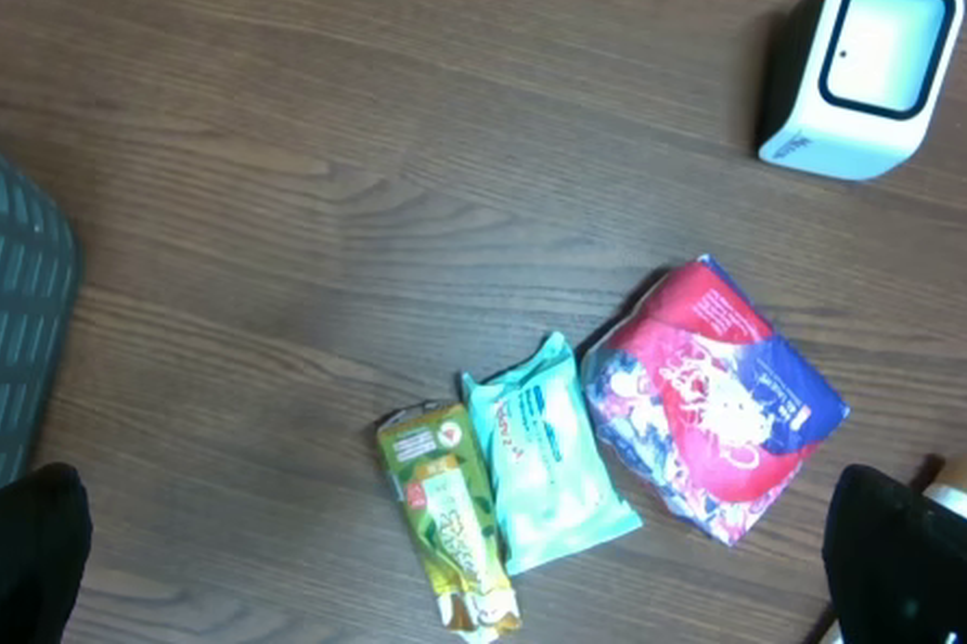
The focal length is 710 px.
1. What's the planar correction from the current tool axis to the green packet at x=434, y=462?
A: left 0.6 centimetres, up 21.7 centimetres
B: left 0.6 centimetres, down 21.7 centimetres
B
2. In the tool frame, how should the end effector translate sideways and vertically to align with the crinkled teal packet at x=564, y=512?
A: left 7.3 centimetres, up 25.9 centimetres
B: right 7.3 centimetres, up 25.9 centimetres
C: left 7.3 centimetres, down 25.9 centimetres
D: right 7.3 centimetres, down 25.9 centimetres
D
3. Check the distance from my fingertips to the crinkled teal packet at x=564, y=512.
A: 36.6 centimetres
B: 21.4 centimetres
A
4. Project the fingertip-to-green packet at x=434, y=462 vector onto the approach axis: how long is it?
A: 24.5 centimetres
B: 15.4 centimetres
A
